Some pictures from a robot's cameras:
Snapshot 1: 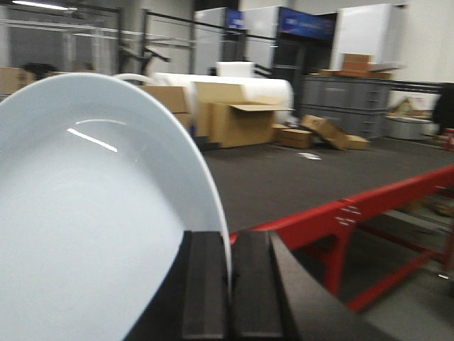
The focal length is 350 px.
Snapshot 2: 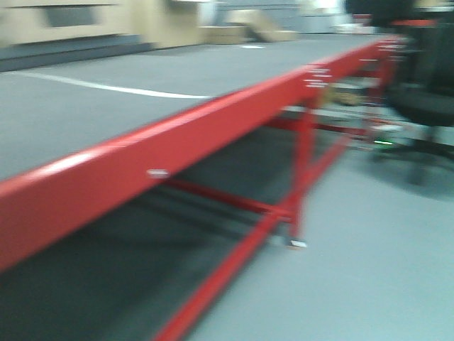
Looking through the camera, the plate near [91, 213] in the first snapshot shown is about 177mm away.
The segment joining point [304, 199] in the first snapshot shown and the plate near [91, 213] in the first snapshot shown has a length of 948mm.
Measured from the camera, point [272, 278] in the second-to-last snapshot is 95mm away.
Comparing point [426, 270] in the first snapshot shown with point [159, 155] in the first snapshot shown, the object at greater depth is point [426, 270] in the first snapshot shown.
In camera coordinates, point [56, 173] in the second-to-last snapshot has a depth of 186mm.
